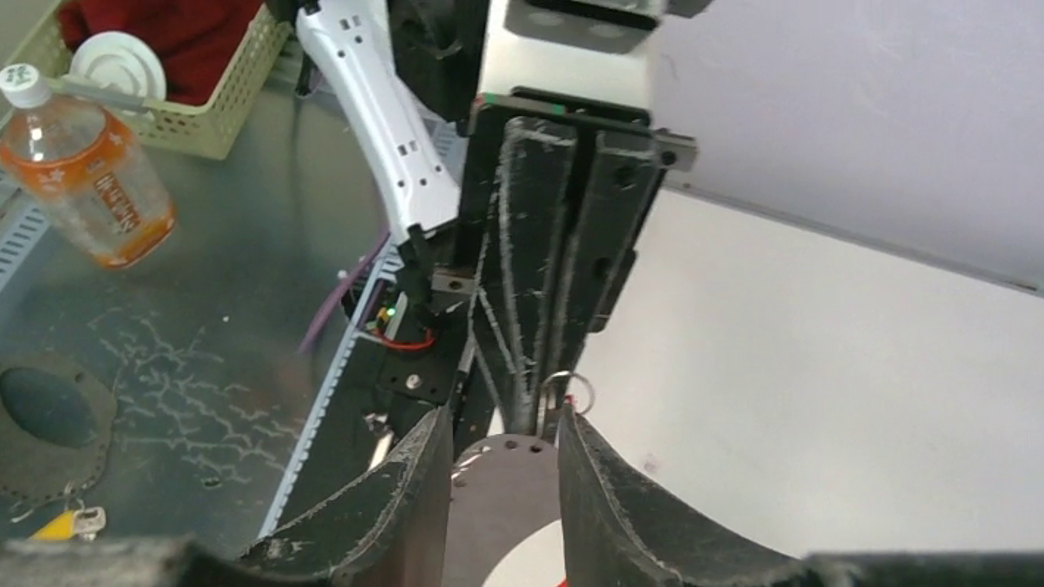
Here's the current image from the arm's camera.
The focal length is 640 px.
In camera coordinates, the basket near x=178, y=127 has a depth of 672 mm.
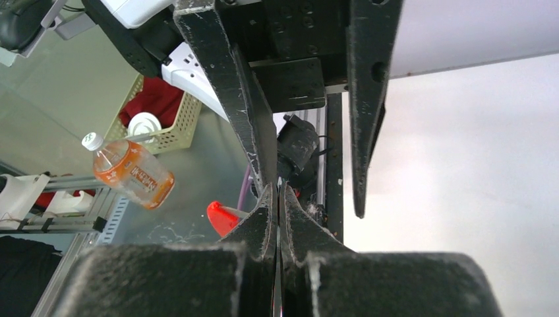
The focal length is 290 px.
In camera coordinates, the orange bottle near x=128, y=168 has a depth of 536 mm.
